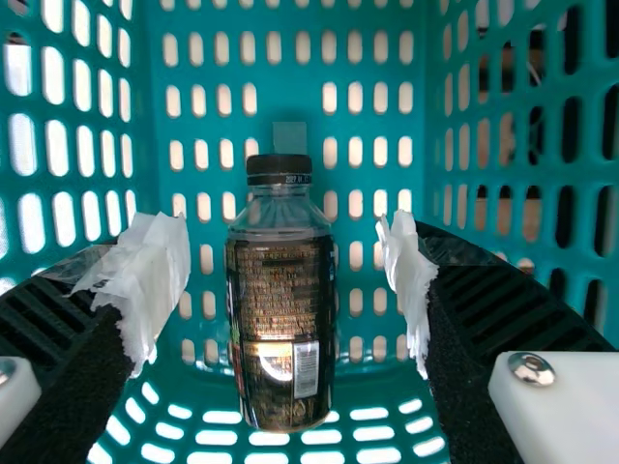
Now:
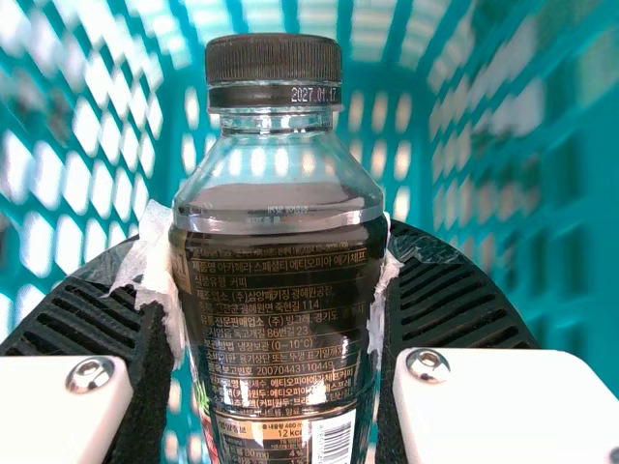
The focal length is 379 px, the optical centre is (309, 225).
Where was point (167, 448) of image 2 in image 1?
[184, 352]
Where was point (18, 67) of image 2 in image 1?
out of view
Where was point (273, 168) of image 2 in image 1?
moved
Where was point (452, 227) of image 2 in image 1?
[465, 111]
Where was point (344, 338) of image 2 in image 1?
moved
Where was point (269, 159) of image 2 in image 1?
moved
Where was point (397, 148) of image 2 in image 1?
[400, 31]
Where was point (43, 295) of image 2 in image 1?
[39, 200]
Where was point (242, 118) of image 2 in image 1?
moved
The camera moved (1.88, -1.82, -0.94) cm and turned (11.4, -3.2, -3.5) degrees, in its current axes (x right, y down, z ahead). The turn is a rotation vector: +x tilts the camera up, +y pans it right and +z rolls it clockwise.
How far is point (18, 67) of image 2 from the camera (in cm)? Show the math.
Match in image 1: out of view, so can't triangulate
Depth by eye ≈ 16.7 cm
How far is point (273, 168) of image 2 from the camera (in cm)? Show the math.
Match in image 1: it moved, so can't triangulate
Depth by eye ≈ 9.7 cm
